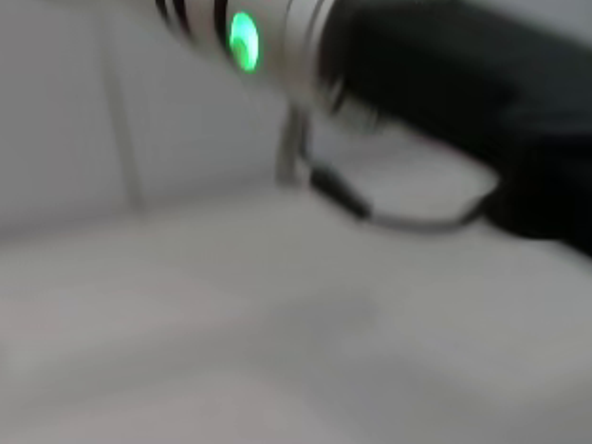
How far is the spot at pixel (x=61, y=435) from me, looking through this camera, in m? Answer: 0.507m.
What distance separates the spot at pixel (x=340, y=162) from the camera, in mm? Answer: 817mm.
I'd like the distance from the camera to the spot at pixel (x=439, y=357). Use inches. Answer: 20.4in.
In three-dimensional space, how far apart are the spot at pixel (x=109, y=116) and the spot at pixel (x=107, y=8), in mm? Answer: 72mm.
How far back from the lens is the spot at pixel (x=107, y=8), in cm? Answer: 73.4cm.
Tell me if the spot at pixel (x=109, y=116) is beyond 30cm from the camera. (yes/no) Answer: Yes.
